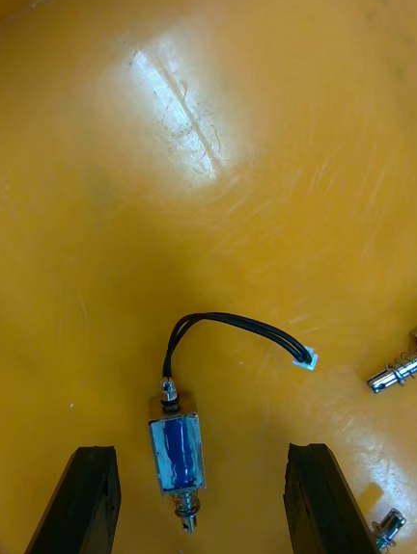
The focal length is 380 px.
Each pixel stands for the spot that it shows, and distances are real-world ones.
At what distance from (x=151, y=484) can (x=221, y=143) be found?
121 mm

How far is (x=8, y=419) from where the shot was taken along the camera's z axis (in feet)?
0.412

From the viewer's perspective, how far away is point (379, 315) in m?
0.134

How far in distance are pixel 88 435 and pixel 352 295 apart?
10.3 centimetres

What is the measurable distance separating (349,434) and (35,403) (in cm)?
11.3

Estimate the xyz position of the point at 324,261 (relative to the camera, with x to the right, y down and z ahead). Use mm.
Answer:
(39, -5, 128)

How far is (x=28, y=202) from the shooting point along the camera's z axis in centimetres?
11.4

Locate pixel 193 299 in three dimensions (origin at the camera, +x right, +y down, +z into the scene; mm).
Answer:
(-5, 7, 125)

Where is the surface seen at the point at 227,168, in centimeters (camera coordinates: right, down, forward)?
(0.6, -3.4, 11.9)

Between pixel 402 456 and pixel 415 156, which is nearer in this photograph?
pixel 415 156

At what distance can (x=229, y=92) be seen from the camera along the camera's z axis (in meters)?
0.115

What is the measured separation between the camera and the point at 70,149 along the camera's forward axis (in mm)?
113

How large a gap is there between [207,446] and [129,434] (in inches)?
1.10

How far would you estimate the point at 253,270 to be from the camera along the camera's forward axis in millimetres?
126

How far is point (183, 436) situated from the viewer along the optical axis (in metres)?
0.118

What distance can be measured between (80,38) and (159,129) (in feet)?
0.110

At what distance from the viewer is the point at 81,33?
10.8 cm

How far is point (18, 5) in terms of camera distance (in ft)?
0.339

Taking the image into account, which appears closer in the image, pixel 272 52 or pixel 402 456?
pixel 272 52

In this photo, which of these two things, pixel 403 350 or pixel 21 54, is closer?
pixel 21 54
